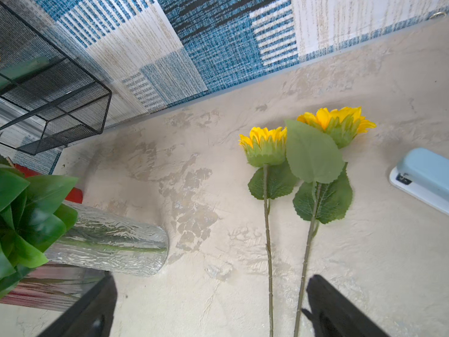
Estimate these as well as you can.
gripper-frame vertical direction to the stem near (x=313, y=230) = down
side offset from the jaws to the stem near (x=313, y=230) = right 0.13 m
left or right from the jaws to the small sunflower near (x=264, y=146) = right
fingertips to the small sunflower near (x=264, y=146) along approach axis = 0.22 m
